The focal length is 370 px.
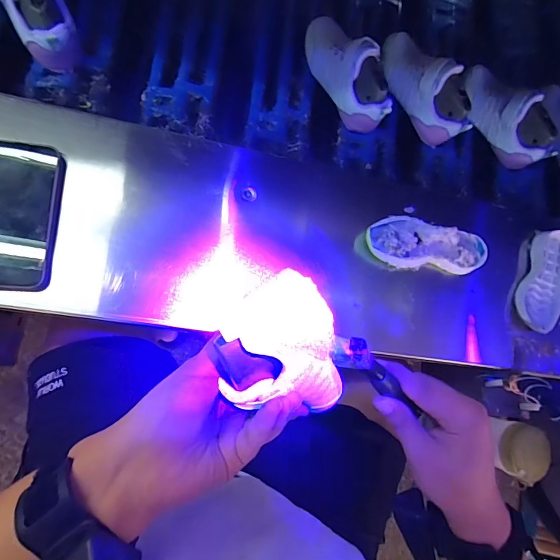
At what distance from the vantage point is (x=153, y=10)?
0.535 meters

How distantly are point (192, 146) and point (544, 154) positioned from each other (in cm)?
55.5

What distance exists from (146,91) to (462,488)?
583 mm

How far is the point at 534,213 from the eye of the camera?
62.4 cm

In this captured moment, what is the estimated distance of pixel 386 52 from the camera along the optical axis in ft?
1.937

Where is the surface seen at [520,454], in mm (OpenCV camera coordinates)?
(341, 247, 524)

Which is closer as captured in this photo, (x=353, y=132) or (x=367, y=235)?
(x=367, y=235)

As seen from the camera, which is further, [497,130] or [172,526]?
[497,130]

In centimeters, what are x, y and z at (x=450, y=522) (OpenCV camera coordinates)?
(14.4, 20.6, 31.3)

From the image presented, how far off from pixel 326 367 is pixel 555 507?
69.7 cm

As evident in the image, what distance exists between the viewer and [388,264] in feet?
1.625

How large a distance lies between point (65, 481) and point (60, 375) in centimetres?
33.5

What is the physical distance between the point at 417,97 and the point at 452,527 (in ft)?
1.831

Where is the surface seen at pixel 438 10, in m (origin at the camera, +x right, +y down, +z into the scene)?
(0.288, -0.490, 0.671)

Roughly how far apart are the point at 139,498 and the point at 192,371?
82mm

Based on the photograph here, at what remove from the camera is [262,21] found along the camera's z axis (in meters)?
0.582

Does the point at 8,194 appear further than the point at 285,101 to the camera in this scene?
No

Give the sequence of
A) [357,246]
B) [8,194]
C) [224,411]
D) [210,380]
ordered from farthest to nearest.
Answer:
1. [357,246]
2. [8,194]
3. [224,411]
4. [210,380]

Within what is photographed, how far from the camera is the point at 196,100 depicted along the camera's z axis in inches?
20.69

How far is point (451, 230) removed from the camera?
1.602 feet

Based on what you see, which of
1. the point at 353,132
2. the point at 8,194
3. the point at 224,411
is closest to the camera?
the point at 224,411

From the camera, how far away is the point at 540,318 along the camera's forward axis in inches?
21.06

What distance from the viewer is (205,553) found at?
0.286 m
